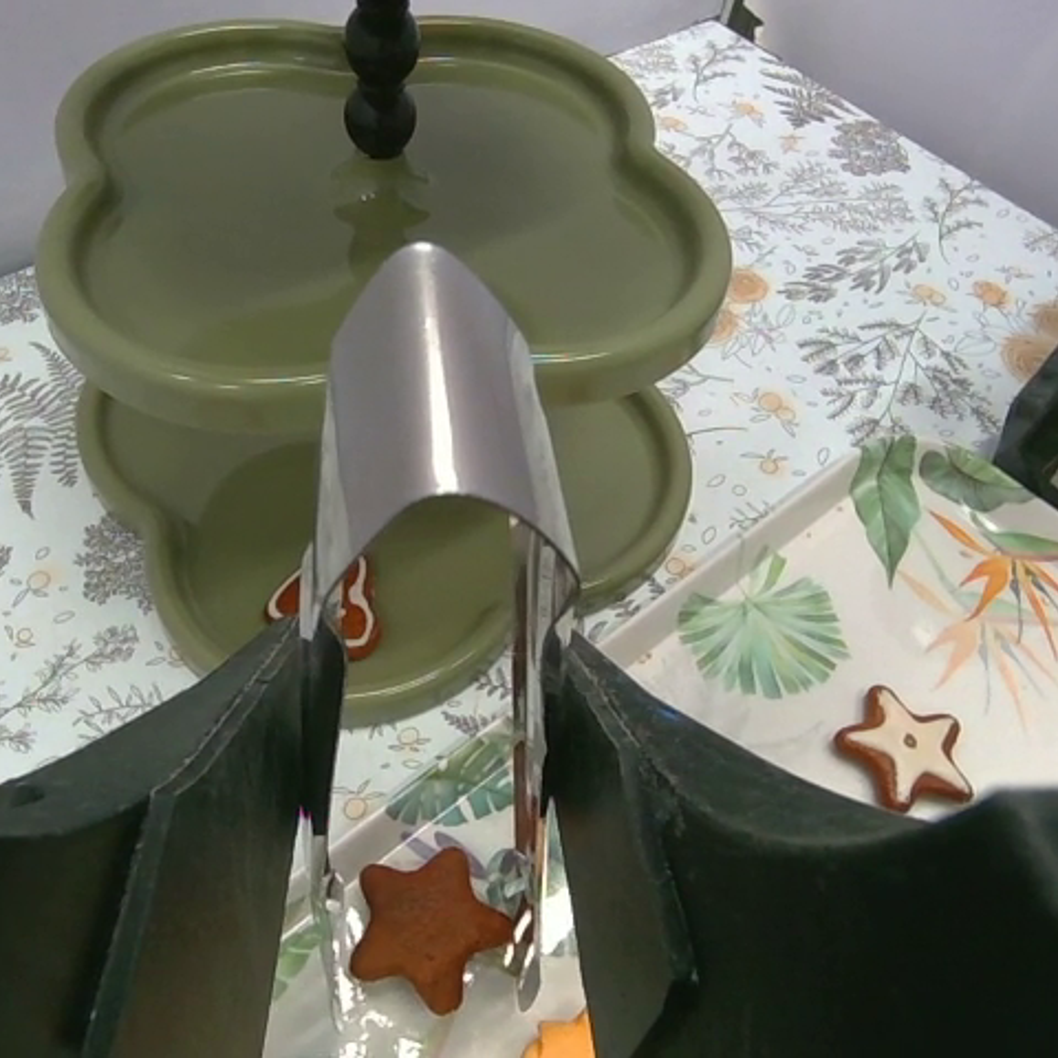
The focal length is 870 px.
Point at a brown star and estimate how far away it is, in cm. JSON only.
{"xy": [433, 924], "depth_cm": 27.7}
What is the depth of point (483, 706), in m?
0.34
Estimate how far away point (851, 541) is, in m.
0.38
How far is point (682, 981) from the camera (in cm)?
6.5
